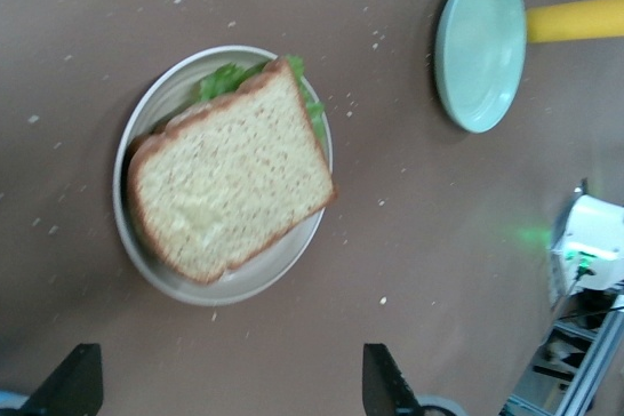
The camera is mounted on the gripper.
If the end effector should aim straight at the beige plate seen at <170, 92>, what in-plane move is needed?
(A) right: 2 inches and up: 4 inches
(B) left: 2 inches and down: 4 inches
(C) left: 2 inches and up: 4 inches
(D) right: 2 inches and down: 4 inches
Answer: C
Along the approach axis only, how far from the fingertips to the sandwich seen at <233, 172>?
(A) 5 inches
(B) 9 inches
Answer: A
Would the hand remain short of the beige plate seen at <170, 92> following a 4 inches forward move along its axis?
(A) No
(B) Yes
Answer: B
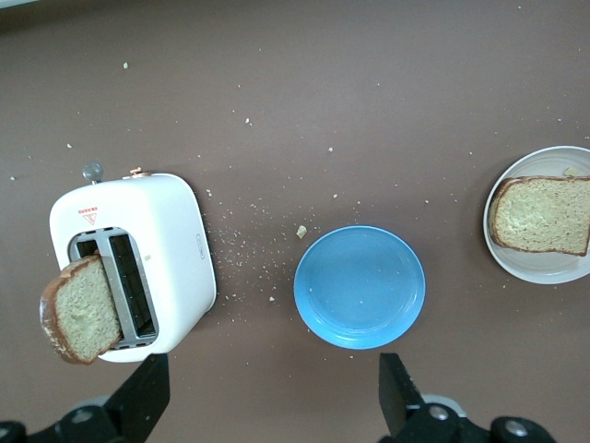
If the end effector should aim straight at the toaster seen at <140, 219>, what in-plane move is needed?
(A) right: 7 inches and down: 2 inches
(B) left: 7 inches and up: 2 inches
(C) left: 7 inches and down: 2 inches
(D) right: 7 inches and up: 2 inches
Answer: B
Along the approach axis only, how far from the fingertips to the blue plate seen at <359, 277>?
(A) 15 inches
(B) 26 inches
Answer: A
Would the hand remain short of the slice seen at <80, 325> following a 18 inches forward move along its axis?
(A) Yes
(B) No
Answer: B
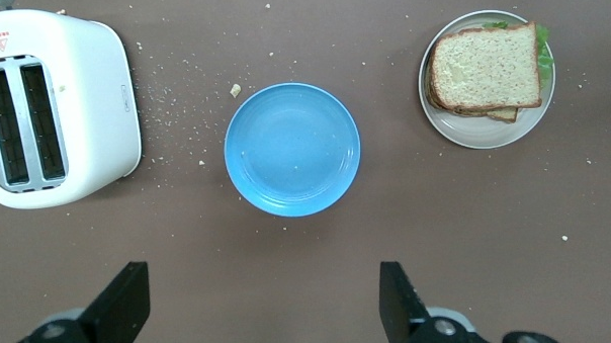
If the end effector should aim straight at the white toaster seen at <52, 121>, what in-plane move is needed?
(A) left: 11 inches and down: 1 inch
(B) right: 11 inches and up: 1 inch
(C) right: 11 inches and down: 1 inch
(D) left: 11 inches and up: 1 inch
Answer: D
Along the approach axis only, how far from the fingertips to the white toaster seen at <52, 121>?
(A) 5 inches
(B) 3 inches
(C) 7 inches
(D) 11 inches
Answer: D
